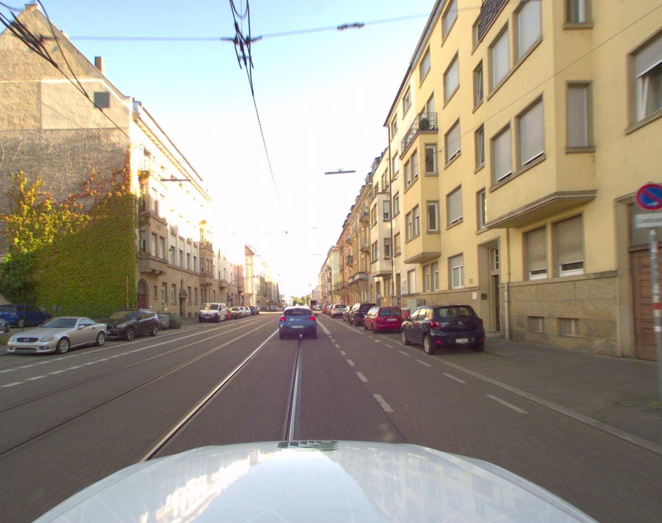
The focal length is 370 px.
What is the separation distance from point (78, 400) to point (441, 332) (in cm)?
914

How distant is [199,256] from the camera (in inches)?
1693

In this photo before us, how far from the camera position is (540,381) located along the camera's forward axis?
7.13 meters

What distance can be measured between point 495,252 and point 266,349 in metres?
10.4

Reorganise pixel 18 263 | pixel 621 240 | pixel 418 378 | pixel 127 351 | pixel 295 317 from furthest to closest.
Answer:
pixel 18 263 > pixel 295 317 > pixel 127 351 > pixel 621 240 > pixel 418 378

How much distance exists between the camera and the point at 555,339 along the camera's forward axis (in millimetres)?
11326

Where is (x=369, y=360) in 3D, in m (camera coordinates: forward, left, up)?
(9.91, -1.01, -2.69)

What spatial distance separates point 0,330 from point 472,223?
69.4 ft

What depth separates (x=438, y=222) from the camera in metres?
20.9

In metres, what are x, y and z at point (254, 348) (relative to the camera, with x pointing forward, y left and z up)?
(12.57, 2.77, -3.08)

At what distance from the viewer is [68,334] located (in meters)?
12.6

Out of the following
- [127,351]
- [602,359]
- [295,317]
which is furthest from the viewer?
[295,317]

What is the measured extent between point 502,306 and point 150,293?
25.5 metres

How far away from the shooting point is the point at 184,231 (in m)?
38.0

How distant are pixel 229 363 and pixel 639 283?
10.1m

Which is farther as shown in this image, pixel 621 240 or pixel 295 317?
pixel 295 317

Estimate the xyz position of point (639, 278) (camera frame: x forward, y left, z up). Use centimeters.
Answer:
(901, -704, -44)

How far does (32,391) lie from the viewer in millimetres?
6435

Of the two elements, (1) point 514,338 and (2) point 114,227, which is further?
(2) point 114,227

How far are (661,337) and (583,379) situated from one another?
2.89 metres

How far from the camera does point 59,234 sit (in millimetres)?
25513

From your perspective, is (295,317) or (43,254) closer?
(295,317)

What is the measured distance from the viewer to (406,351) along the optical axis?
1188cm
